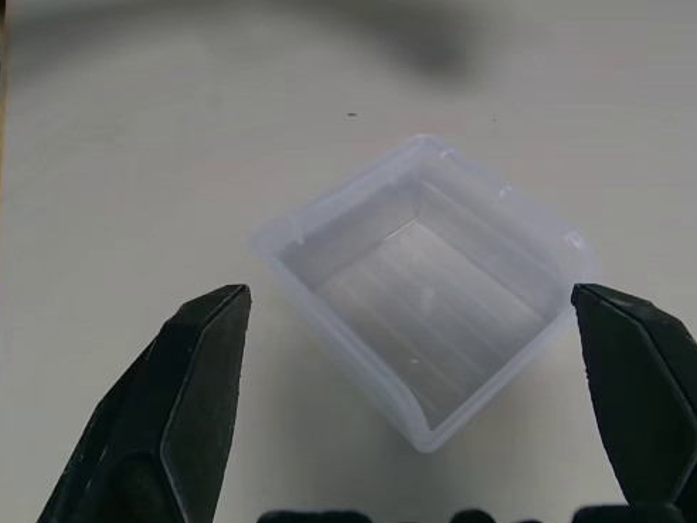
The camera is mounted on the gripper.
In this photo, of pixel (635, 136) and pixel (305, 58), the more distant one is pixel (305, 58).
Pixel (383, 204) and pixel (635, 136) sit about 17.0 cm from each other.
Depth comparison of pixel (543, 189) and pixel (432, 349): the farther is pixel (543, 189).
